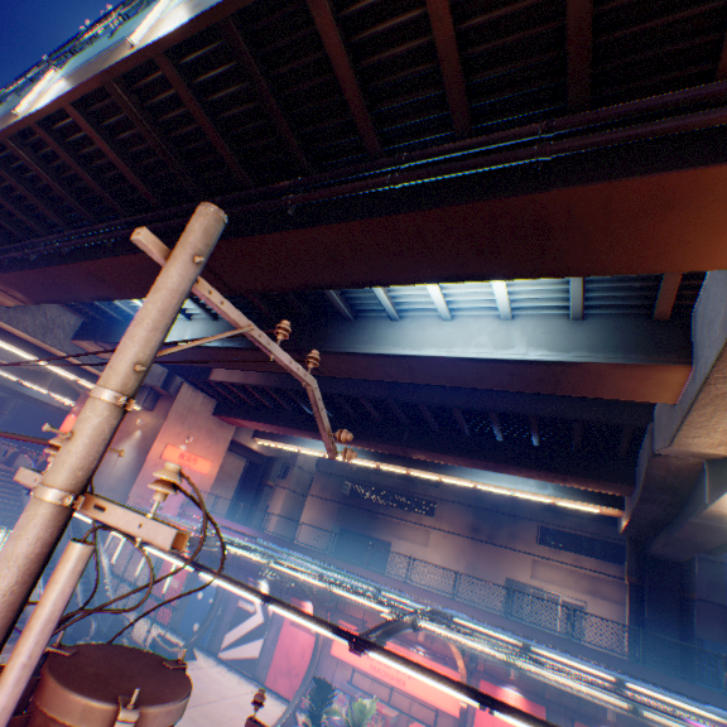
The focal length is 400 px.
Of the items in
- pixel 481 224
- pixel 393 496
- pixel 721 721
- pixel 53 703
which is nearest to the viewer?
pixel 53 703

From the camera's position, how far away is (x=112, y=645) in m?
2.63

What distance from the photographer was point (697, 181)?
18.6 ft

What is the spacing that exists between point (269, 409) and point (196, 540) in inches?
648

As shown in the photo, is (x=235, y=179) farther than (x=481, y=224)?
Yes

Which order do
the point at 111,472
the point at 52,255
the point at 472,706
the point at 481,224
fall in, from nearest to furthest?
the point at 481,224
the point at 52,255
the point at 472,706
the point at 111,472

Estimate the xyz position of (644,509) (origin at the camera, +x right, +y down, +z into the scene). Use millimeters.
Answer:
(12146, 6343, 17758)

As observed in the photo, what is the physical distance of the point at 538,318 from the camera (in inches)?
450

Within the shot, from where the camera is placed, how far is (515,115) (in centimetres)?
701

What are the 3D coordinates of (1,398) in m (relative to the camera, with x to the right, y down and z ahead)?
(-64.05, 6.22, 69.35)

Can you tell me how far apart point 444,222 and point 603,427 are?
14.5 meters

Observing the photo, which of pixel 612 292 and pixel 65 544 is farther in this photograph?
pixel 65 544

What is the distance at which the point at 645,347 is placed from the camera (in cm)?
991

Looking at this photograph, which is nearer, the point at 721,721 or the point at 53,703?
the point at 53,703

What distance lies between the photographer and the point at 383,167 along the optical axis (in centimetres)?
801

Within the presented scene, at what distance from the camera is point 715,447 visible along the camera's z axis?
1068 cm

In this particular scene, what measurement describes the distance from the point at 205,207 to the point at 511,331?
33.9 ft

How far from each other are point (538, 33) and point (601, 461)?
1812 centimetres

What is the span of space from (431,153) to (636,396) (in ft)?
28.2

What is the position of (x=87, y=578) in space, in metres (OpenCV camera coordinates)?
(-16.02, 12.52, 22.66)

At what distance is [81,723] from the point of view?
1.93 m

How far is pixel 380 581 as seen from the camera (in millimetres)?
21028

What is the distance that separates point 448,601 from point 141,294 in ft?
62.6
